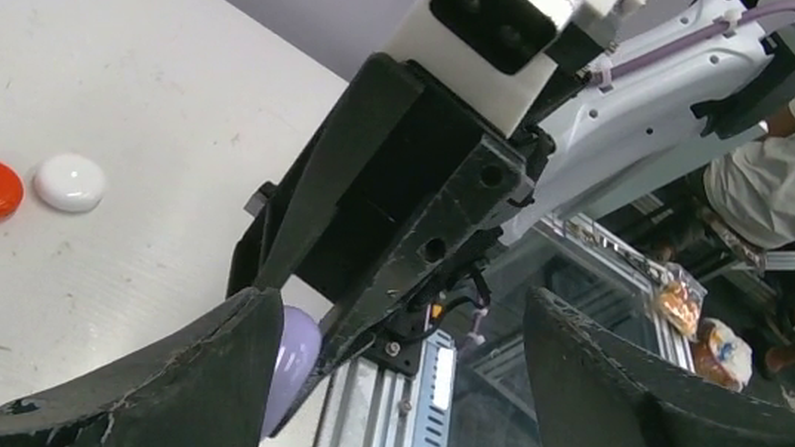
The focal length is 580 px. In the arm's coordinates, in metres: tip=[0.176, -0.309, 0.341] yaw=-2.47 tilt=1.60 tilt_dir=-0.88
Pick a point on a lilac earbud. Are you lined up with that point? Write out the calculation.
Lilac earbud: at (299, 348)
Going straight down, the gripper lands at: (318, 368)
Error right in the picture: about -0.008 m
Error up in the picture: about 0.003 m
Picture right, in the arm's axes = (cos(yaw), sin(yaw)) = (cos(-2.47), sin(-2.47)) = (-0.783, -0.622)
Picture up, in the arm's axes = (-sin(yaw), cos(yaw)) = (0.622, -0.783)
Move = error right * picture right + error up * picture up = -0.008 * (-0.783, -0.622) + 0.003 * (0.622, -0.783) = (0.008, 0.003) m
Goal = tip + move = (0.176, -0.309) + (0.008, 0.003) = (0.184, -0.306) m
Length of the move = sqrt(0.008^2 + 0.003^2) = 0.009 m
Lined up (within 0.02 m)? 0.009 < 0.02, so yes
